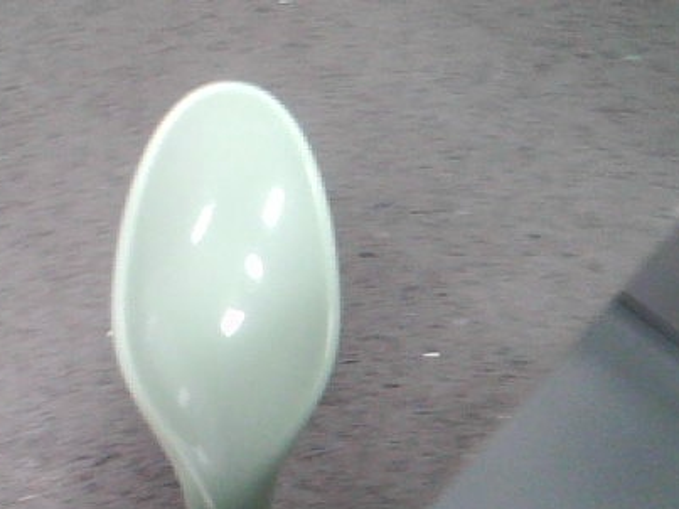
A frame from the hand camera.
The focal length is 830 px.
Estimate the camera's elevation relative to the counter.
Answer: The camera is at 34.4 cm.
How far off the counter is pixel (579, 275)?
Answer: Its height is 0.0 cm.
